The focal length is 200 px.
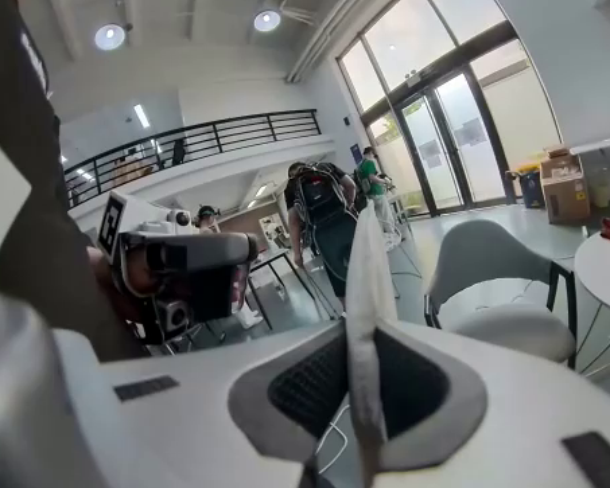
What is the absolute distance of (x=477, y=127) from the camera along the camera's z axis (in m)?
2.110

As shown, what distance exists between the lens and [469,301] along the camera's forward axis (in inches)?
45.51

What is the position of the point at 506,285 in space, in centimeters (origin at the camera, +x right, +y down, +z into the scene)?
(145.3, 36.9, 103.0)

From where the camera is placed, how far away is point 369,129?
13.248 ft

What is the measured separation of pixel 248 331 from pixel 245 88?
17.107 ft

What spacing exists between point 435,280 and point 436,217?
140.44 inches

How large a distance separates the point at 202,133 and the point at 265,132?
1412mm

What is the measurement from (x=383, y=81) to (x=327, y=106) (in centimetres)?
160.2

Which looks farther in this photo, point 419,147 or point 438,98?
point 419,147

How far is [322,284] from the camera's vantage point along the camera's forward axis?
2.975m

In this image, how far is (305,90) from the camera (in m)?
4.826

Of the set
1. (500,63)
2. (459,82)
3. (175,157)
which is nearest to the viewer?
(500,63)

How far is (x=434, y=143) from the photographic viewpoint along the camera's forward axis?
2.887m

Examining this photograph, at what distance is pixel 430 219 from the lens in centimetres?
348.6

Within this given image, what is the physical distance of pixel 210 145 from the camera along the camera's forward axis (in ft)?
13.483

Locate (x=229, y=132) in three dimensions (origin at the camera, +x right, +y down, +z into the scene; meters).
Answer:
(-1.787, -2.406, 4.192)

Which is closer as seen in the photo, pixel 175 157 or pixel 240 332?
pixel 240 332

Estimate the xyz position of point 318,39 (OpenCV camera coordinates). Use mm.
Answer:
(-7, -4575, 3325)

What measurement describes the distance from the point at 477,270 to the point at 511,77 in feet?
10.895

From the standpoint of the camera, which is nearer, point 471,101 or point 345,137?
point 471,101

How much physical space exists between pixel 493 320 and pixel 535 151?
3128 mm

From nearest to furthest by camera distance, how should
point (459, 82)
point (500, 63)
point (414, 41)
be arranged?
point (500, 63)
point (459, 82)
point (414, 41)

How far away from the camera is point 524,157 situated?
168.2cm
